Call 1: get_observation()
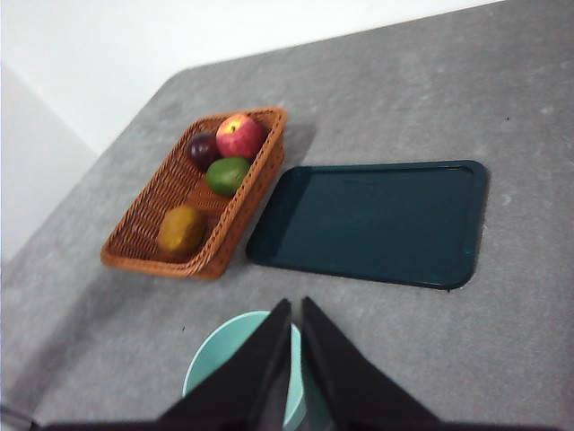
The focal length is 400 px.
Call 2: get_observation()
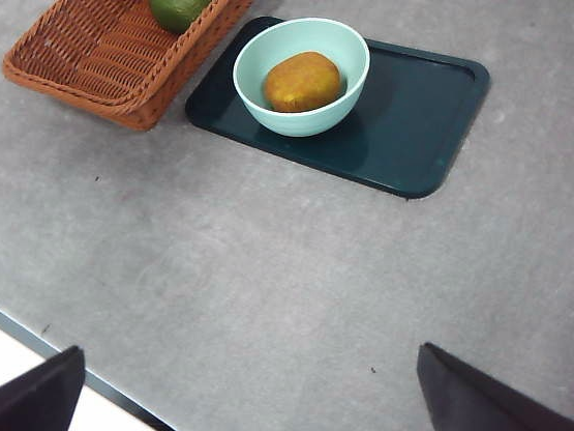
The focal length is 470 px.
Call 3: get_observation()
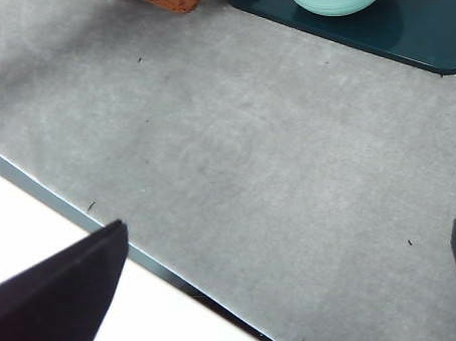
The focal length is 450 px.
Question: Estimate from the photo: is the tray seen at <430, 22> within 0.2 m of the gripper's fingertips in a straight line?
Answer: No.

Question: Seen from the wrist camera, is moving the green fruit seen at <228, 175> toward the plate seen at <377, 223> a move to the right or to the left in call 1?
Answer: right

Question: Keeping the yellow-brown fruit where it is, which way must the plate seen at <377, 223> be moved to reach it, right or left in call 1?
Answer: left

